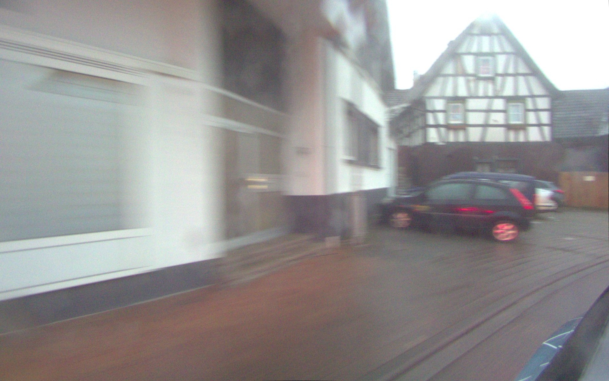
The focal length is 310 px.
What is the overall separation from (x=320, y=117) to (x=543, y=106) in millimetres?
16940

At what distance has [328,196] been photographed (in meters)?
6.50

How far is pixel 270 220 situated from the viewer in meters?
6.30

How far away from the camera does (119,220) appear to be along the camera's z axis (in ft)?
11.8

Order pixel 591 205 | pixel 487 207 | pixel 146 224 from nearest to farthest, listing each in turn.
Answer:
pixel 146 224, pixel 487 207, pixel 591 205

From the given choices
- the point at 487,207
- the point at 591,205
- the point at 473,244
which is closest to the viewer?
the point at 473,244

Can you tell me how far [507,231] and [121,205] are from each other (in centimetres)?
824

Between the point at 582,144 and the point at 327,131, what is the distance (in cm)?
2676

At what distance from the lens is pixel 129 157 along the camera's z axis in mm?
3684

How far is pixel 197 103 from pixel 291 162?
112 inches

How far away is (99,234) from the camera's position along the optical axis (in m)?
3.43

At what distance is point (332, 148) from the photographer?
256 inches

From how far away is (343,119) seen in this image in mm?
7544

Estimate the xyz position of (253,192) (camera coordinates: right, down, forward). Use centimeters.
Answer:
(-84, 10, 566)

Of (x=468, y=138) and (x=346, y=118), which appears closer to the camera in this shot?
(x=346, y=118)

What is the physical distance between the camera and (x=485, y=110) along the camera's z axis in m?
17.3

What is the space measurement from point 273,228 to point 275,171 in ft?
3.99

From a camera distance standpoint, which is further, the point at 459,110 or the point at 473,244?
the point at 459,110

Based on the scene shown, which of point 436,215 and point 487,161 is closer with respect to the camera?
point 436,215

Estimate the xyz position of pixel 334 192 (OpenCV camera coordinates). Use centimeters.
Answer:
(75, 13, 692)

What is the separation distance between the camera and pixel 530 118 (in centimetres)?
1706

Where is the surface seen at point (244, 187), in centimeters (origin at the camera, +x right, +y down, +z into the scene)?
(-96, 1, 534)

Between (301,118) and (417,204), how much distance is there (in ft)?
13.7
